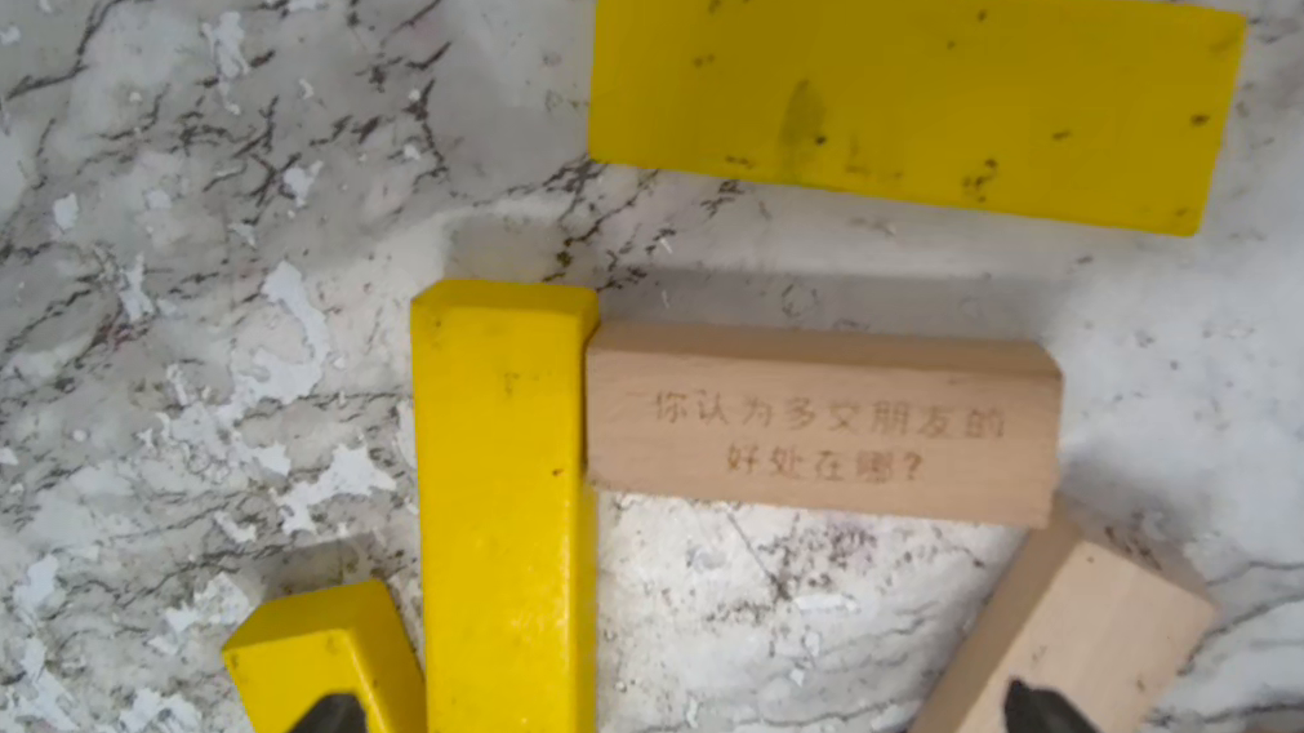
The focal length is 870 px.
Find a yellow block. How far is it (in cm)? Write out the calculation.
Location: (885, 87)
Edge pixels: (595, 47), (1224, 125)
Apparent span = sqrt((1224 - 595)^2 + (125 - 47)^2) = 634 px
Real span: about 9.0 cm
Depth = focal length * real span / apparent span = 870 * 9.0 / 634 = 12.4 cm
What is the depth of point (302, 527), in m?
0.177
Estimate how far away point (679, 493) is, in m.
0.147
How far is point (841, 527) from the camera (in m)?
0.159
